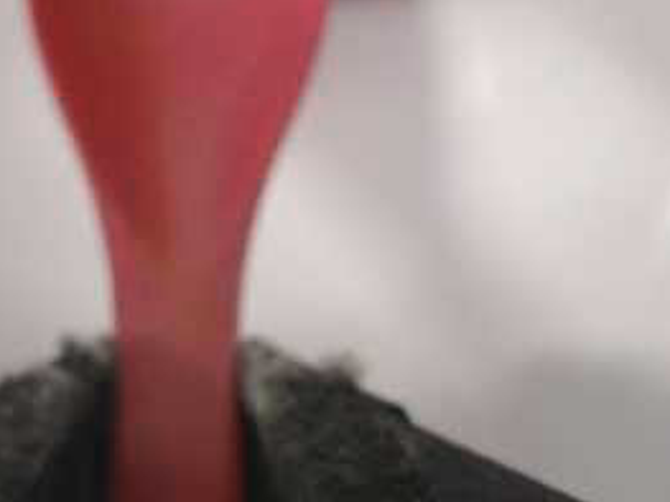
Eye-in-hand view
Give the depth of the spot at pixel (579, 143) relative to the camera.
It's 215 mm away.
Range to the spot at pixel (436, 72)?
It's about 232 mm away.
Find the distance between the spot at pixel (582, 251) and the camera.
Close to 208 mm.
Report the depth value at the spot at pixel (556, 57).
That's 221 mm.
